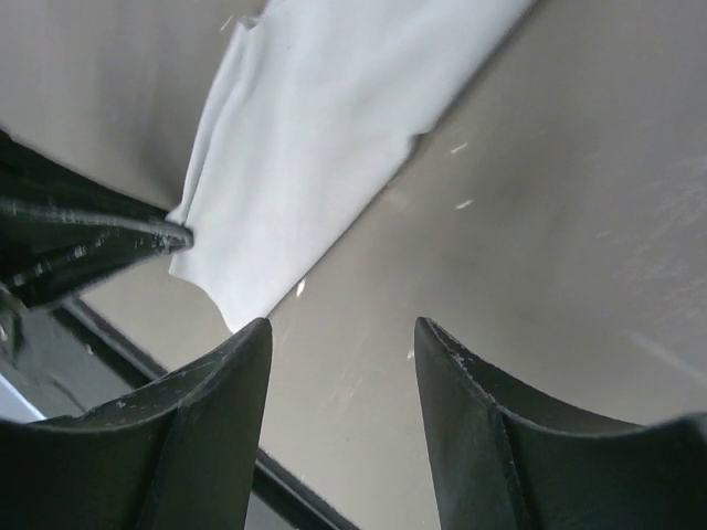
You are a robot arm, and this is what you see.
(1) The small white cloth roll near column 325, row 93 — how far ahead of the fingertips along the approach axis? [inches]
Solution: The small white cloth roll near column 325, row 93 is 4 inches ahead.
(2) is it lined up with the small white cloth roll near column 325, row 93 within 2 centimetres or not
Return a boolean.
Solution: False
